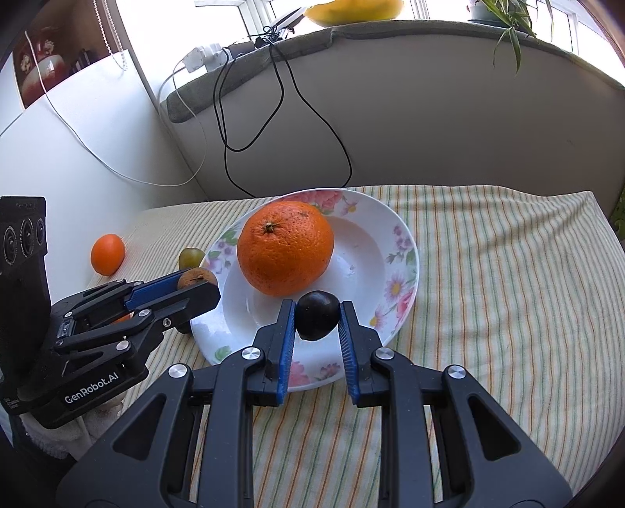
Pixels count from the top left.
i need the depth for point 438,177
Give it in centimeters. Roughly is fine. Spell it out. Answer: forty-one centimetres
point 274,413 vs point 274,84, which is further away Answer: point 274,84
How far from point 438,177 is point 264,186? Give it in centimeters. Roughly is fine. Spell it out. Answer: thirty-eight centimetres
I'd like the distance from the camera to point 276,44. Give it in centimeters. Roughly is fine. Spell it out. Answer: thirty centimetres
Give an estimate of the distance between point 482,346 and point 274,84. Give it in centimeters. Roughly is fine. Spell it out. Answer: forty-six centimetres
